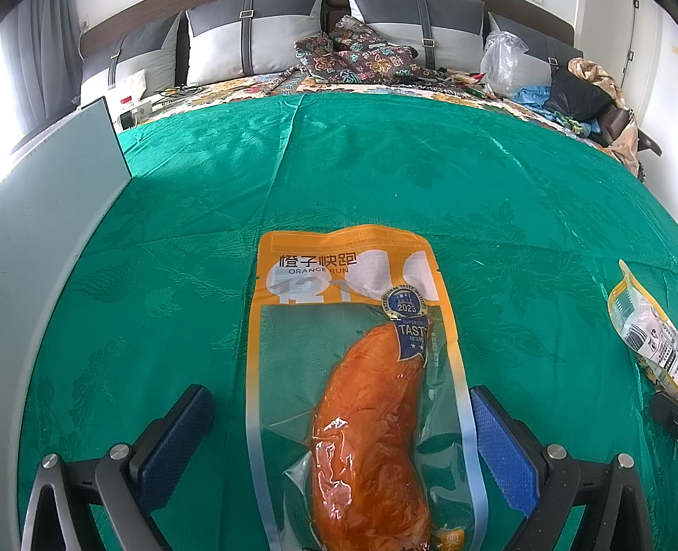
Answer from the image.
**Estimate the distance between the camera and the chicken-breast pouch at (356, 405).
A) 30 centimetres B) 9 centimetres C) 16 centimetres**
B

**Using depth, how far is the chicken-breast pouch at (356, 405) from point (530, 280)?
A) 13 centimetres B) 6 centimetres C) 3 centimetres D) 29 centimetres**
A

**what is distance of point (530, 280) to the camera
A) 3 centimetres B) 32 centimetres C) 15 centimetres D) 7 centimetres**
C

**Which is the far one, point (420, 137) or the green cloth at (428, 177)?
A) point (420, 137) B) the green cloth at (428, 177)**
A

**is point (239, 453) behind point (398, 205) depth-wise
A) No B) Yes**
A

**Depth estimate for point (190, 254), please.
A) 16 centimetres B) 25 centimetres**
A

